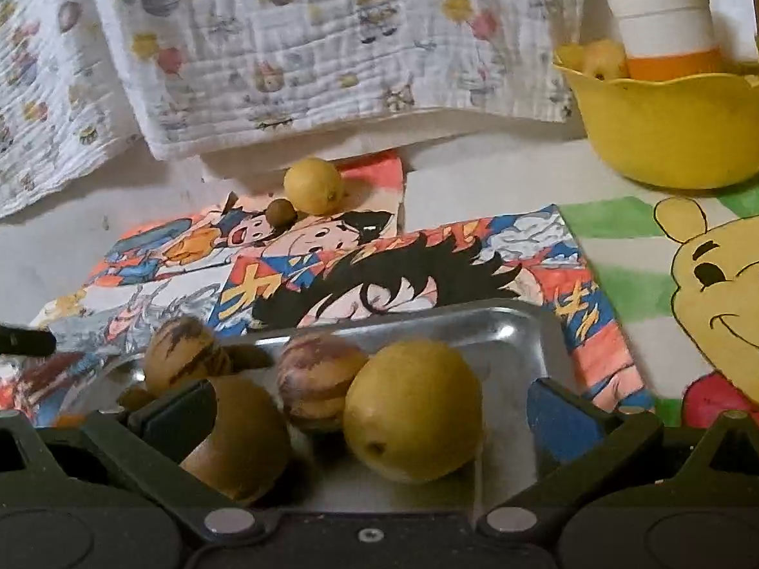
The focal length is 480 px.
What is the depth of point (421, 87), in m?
0.429
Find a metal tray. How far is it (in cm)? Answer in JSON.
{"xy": [508, 336], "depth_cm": 24.0}
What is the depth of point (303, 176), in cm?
44.5
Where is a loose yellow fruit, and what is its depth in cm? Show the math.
Location: (314, 186)
Endpoints: (298, 161), (331, 216)
Apparent size = sqrt((331 - 298)^2 + (216 - 161)^2) = 64 px
Actual size: about 6.2 cm
Distance from the camera = focal length * actual size / apparent size = 480 * 6.2 / 64 = 46.5 cm
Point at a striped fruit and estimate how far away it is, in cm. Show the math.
Location: (320, 378)
Endpoints: (297, 424), (332, 335)
Apparent size = sqrt((332 - 297)^2 + (424 - 335)^2) = 96 px
Actual size: about 4.2 cm
Distance from the camera = focal length * actual size / apparent size = 480 * 4.2 / 96 = 21.0 cm
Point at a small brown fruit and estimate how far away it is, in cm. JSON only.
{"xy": [281, 211], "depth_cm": 46.6}
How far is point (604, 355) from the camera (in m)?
0.196
